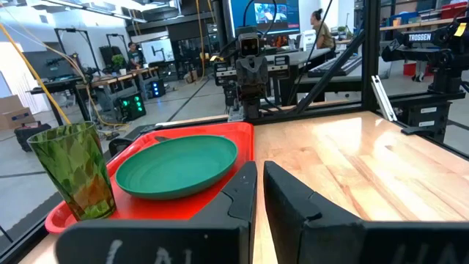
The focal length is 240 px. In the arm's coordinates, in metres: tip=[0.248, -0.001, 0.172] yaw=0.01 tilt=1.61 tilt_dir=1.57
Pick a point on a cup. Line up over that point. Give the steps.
Cup: pixel (66, 146)
Going straight down, the gripper lands: below the image
Offset right in the image: about -0.264 m
Offset up in the image: about 0.219 m
Image right, in the arm's axes = (cos(yaw), sin(yaw)) = (cos(0.01), sin(0.01)) = (1.000, 0.010)
Image up, in the arm's axes = (-sin(yaw), cos(yaw)) = (-0.010, 1.000)
Move = offset right * image right + offset up * image up = -0.264 * (1.000, 0.010) + 0.219 * (-0.010, 1.000) = (-0.266, 0.216) m
Goal = tip + move = (0.248, -0.001) + (-0.266, 0.216) = (-0.018, 0.215) m
Length of the move = sqrt((-0.266)^2 + 0.216^2) = 0.343 m
Lined up before moving (within 0.02 m)? 0.343 >= 0.02, so no
